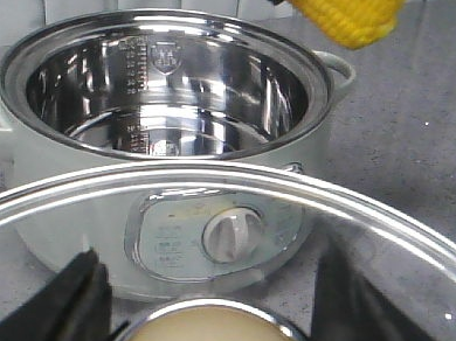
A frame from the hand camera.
Q1. Suppose wrapping paper unrolled sideways across the frame reached the round knob first and the corn second. Which edge, left or right, did it start at?
A1. left

Q2. Viewed from the camera, which direction does the corn move if it trades places with the round knob: left or right?
A2. left

Q3. If the items were numbered upward starting from the bottom of the picture, which of the round knob or the corn gets the smaller number?
A3. the round knob

